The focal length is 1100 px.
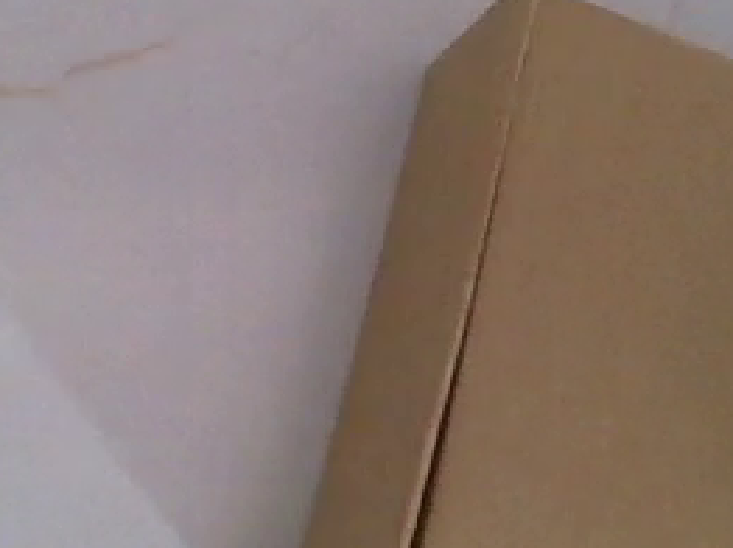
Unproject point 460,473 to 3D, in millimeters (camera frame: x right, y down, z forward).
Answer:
(18, 39, 215)

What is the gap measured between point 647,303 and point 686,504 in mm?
42

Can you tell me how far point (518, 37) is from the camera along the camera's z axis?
0.23m

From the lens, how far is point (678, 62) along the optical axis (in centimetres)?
24.2

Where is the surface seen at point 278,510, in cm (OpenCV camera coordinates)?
(-2.1, 5.5, 25.3)

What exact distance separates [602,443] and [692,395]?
2.4cm

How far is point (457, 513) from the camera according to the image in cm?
21.3

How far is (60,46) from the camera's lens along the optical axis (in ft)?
0.83

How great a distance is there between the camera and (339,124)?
0.28m

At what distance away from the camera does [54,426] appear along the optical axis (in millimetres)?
239

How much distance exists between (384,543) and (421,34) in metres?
0.14

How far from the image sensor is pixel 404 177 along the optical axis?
0.895 ft

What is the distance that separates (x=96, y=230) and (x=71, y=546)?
0.07 m

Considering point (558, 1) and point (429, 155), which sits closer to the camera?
point (558, 1)

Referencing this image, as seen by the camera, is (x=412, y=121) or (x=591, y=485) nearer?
(x=591, y=485)

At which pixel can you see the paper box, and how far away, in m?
(706,445), 0.235 m

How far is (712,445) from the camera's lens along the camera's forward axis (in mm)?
235

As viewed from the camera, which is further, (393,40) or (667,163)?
(393,40)
